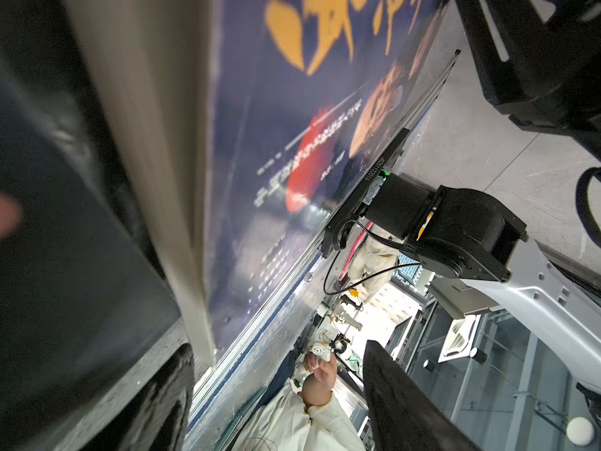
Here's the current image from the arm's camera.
Query: 4 cm — is the surface at x=128, y=426 closer than that to the camera?
1) Yes
2) No
Result: 2
Query: 10 cm — is the surface at x=275, y=161 closer than that to the camera?
1) No
2) Yes
Result: 2
Query: 98 cm — is the surface at x=508, y=189 closer than that to the camera?
1) Yes
2) No
Result: 1
Query: 4 cm — is the surface at x=365, y=89 closer than that to the camera?
1) No
2) Yes
Result: 1
